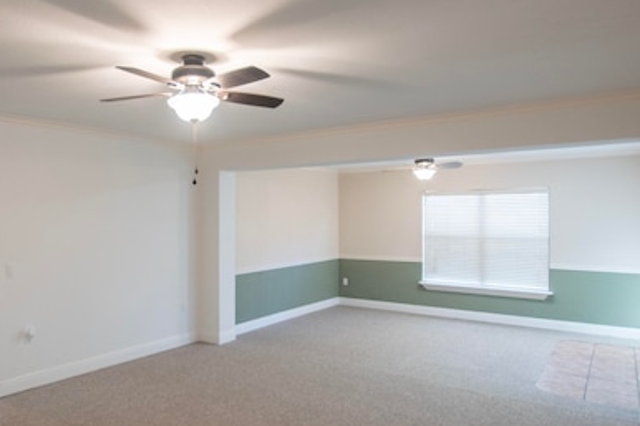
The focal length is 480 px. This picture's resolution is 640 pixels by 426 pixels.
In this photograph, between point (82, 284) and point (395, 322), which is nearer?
point (82, 284)

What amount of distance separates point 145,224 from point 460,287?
4.94m

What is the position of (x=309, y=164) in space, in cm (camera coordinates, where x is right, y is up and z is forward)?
(-15, 51, 522)

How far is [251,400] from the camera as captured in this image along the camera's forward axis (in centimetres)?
402

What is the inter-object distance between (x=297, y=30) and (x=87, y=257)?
3.27 meters

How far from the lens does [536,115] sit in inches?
161

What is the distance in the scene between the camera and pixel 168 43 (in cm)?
241

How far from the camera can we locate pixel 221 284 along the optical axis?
569 cm

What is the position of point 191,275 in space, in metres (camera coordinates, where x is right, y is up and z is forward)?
(-1.58, -0.77, 5.68)

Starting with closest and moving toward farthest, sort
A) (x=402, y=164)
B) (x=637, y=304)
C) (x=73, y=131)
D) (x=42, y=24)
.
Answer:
(x=42, y=24), (x=73, y=131), (x=637, y=304), (x=402, y=164)

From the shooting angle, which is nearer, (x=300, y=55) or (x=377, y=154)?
(x=300, y=55)

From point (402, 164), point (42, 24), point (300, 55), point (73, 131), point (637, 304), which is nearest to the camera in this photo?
point (42, 24)

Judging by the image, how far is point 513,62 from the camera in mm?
3006

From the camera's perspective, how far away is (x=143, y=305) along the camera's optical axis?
5016 millimetres

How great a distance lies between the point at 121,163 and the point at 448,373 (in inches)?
156

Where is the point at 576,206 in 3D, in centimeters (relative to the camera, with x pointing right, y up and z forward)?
(333, 7, 711)

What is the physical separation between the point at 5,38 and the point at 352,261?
22.9ft

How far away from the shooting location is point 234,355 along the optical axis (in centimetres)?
527

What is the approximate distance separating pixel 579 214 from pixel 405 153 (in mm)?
3644

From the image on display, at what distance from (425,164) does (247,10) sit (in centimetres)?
478

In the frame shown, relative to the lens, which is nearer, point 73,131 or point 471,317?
point 73,131

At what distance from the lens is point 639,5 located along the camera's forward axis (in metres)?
2.33

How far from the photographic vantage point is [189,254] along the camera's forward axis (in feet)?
18.6
